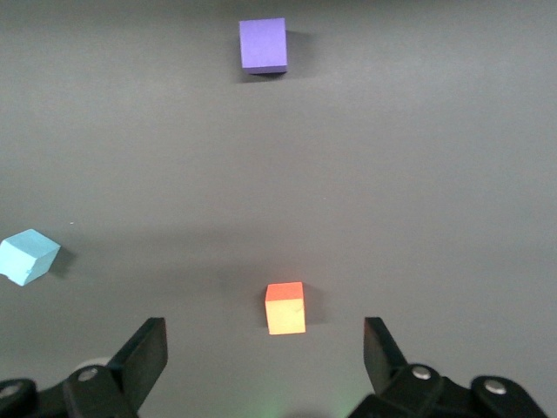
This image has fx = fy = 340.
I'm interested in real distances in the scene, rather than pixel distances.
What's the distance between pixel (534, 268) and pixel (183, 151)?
623 mm.
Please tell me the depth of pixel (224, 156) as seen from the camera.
546 mm.
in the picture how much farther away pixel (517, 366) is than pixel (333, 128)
84 mm.
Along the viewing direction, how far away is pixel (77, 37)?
512 mm.
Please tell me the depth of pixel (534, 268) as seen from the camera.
568 mm.
